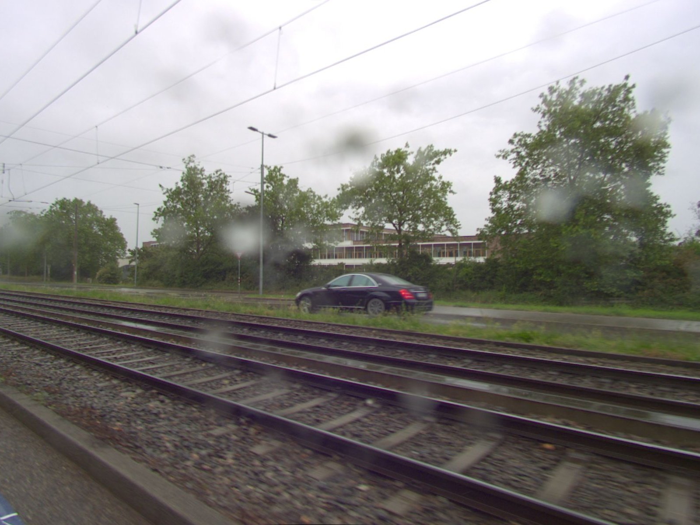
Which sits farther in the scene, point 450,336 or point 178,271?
point 178,271

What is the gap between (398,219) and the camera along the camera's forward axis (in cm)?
3535

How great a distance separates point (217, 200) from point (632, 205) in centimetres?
3735

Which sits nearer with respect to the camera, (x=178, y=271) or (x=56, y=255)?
(x=178, y=271)

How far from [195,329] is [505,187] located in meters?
26.6

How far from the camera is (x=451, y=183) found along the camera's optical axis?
34.9 m

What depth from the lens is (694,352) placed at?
736cm

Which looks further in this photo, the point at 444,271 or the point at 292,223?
the point at 292,223

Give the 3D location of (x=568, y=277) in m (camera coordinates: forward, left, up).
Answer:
(27.97, -13.44, -0.91)

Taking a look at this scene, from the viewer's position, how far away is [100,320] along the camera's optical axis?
1336cm

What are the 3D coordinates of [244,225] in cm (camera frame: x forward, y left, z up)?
(4757, 1170, 398)

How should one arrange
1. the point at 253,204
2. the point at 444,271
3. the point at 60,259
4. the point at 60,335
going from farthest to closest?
the point at 60,259
the point at 253,204
the point at 444,271
the point at 60,335

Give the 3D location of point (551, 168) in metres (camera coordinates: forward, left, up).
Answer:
(32.13, -14.24, 6.50)

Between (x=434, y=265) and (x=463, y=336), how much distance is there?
86.6 ft

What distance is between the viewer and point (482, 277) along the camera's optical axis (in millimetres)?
31811

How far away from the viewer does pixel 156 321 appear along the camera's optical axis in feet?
44.9

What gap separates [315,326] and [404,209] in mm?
21238

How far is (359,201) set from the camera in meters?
31.3

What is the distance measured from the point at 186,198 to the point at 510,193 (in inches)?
1222

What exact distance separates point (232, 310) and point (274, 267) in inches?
1029

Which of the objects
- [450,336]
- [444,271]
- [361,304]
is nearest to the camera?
[450,336]

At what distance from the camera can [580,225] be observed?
25291 millimetres

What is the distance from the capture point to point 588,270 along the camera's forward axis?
2773cm
